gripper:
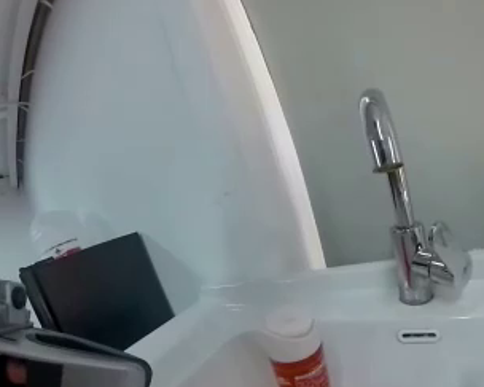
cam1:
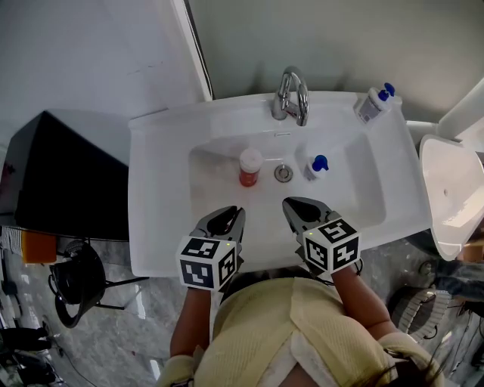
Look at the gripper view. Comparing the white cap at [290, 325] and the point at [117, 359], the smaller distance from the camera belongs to the point at [117, 359].
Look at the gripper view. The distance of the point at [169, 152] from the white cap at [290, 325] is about 21.2 in.
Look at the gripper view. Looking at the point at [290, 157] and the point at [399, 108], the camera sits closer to the point at [399, 108].
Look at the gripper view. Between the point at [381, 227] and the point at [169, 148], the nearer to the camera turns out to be the point at [381, 227].
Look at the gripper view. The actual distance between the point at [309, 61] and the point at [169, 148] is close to 15.0 in.
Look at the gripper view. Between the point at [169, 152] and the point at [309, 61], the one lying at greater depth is the point at [169, 152].
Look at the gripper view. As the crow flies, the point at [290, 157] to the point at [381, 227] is 10.3 in.
